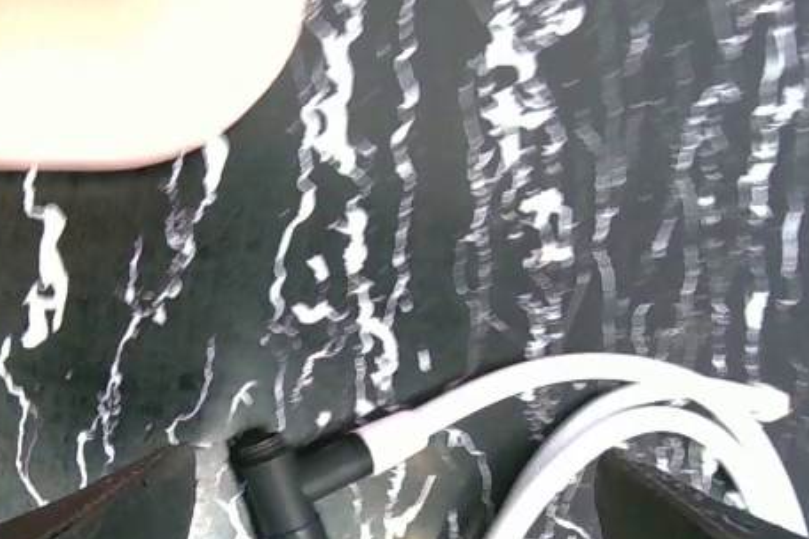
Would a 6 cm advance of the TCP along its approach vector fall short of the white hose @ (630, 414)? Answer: yep
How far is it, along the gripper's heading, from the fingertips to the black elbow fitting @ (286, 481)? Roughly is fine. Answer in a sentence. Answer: To be level with the black elbow fitting @ (286, 481), the gripper must still advance 7 cm.
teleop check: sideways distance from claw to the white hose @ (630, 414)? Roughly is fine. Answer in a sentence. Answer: The off-center distance of the white hose @ (630, 414) from the gripper centerline is 13 cm right.
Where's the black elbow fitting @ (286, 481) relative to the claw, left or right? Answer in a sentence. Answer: In the photo, the black elbow fitting @ (286, 481) is found to the left of the gripper.
